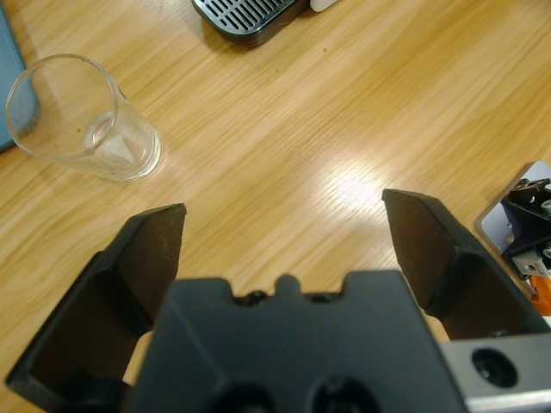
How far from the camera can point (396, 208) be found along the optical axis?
4.29 inches

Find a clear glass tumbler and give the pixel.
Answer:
[82, 116]

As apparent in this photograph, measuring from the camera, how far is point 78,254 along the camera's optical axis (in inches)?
9.24

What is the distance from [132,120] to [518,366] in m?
0.228

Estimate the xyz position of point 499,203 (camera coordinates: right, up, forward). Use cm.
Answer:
(22.8, 2.1, 26.4)

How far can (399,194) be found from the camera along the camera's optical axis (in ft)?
0.349

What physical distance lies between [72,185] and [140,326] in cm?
22.1

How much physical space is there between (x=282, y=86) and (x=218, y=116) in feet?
0.237

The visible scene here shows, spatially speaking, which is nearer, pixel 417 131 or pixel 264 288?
pixel 264 288

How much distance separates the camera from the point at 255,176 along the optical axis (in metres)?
0.253

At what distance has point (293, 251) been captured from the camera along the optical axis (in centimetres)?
25.4

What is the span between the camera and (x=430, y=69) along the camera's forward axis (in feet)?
0.900

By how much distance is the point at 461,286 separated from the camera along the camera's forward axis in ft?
0.253

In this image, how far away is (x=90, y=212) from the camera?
0.237 meters

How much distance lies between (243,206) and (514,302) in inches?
8.46

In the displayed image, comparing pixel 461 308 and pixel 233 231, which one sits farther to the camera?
pixel 233 231

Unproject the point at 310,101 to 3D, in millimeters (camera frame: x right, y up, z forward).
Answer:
(30, 124, 261)

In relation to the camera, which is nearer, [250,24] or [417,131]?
[250,24]
